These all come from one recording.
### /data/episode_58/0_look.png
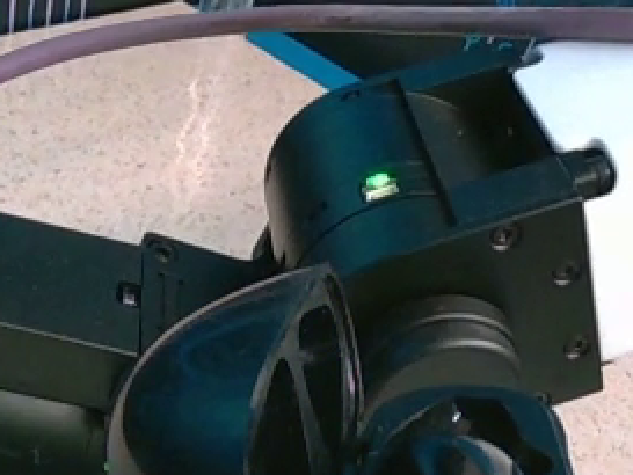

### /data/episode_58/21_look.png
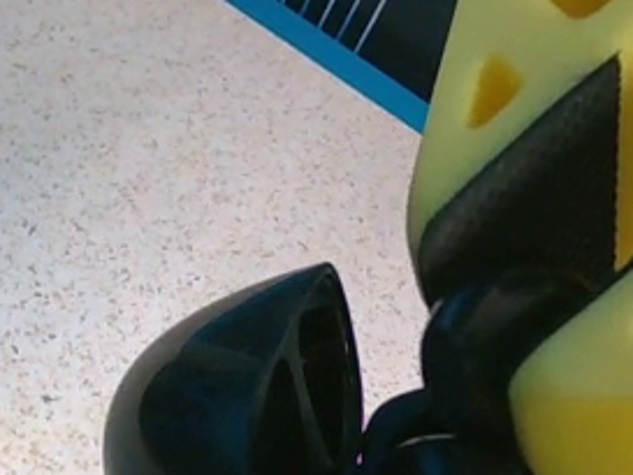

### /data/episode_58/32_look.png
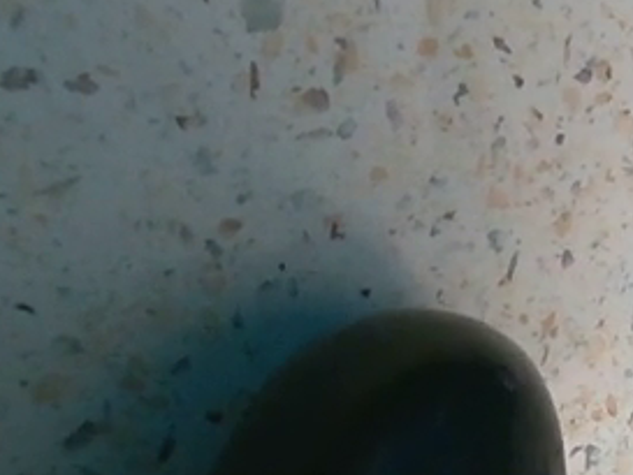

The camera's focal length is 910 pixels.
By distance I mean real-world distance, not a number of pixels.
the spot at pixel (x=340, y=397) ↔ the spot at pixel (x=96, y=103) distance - 0.03 m
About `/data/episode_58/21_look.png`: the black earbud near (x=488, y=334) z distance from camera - 0.07 m
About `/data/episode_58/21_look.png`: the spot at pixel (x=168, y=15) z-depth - 0.67 m
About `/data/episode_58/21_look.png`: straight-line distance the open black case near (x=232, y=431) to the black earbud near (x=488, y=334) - 0.02 m
